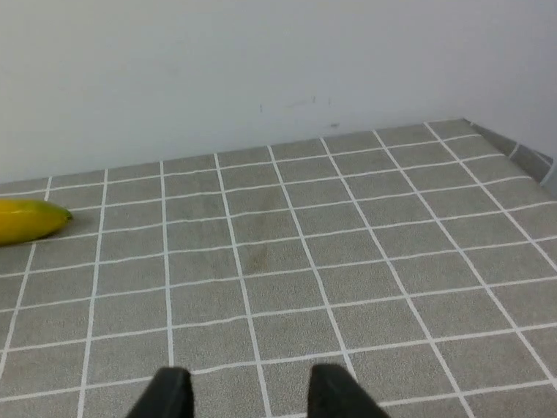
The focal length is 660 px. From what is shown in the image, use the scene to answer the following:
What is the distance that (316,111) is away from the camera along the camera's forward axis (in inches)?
22.91

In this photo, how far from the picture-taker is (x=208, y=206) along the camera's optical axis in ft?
1.634

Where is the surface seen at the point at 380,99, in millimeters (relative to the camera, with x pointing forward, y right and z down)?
(585, 87, -94)

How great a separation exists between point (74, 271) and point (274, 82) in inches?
9.27

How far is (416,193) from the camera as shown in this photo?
0.501 metres

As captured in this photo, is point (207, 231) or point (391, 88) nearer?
point (207, 231)

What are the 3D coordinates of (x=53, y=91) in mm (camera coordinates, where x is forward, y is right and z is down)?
(530, -181, -95)

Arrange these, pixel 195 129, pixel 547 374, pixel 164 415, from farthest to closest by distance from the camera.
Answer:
1. pixel 195 129
2. pixel 547 374
3. pixel 164 415

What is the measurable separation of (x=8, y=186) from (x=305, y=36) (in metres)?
0.276

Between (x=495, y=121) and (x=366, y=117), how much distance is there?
0.387 feet

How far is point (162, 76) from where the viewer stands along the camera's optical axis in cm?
54.2

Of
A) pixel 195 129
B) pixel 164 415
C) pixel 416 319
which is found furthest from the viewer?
pixel 195 129

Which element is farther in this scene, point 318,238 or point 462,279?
point 318,238

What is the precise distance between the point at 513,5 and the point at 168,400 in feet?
1.773

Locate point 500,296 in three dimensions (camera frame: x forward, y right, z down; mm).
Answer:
(396, 128, 51)

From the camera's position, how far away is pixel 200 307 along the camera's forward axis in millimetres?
396

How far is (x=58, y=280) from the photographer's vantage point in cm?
42.7

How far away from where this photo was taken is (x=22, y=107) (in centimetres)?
53.1

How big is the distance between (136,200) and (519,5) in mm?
344

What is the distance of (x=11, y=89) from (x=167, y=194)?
0.497ft

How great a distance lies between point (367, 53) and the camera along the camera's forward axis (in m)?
0.561

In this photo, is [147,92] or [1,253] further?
[147,92]

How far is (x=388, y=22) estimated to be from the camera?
1.807 feet
